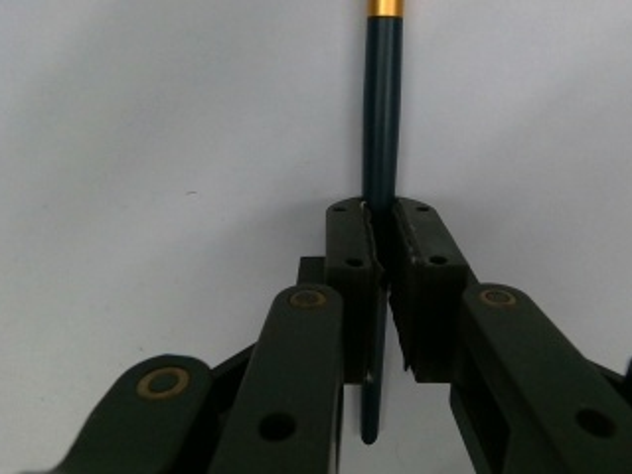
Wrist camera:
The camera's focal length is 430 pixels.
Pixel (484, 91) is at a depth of 94 mm.
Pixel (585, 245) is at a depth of 106 mm.
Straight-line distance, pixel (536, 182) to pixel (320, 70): 58 mm.
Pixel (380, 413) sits 124 mm from the camera.
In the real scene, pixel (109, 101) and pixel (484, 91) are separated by 84 mm, point to point.
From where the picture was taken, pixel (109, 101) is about 97 mm away.
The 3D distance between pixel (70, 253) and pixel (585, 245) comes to 130 mm.
